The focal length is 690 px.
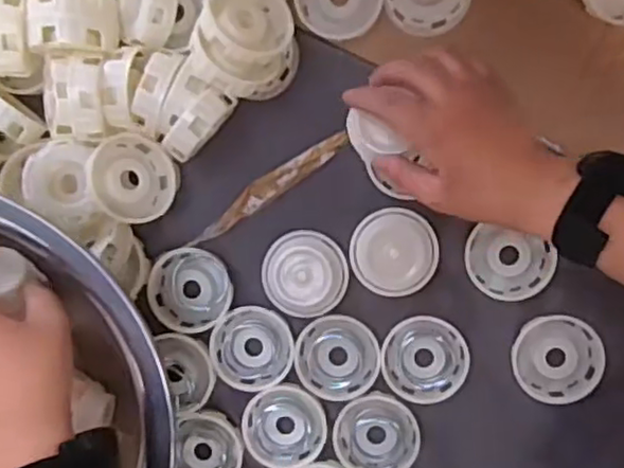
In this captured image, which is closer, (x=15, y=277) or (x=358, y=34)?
(x=15, y=277)

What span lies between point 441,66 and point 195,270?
23.4 cm

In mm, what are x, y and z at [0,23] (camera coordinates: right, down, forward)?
(-207, -140, 466)

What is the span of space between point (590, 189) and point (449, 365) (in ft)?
0.617

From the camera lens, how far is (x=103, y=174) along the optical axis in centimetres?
47.7

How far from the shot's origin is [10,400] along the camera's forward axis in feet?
1.176

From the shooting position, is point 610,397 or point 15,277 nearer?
point 15,277

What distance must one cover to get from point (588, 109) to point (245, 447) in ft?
1.140

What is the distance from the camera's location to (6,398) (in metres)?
0.360

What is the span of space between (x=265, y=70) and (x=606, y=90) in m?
0.235

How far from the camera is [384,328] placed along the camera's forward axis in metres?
0.496

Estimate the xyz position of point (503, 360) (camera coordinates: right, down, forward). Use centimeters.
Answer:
(13.8, 9.1, 48.6)

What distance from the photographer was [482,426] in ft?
1.623

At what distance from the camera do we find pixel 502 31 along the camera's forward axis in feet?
1.589

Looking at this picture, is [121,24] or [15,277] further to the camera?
[121,24]

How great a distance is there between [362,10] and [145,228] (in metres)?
0.225

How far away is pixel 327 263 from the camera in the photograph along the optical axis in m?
0.489

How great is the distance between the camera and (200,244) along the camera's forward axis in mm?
509

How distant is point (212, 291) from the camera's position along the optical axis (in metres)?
0.515

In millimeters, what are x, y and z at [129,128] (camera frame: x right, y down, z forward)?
(-125, -72, 477)

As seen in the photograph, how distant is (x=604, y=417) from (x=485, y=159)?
239 mm
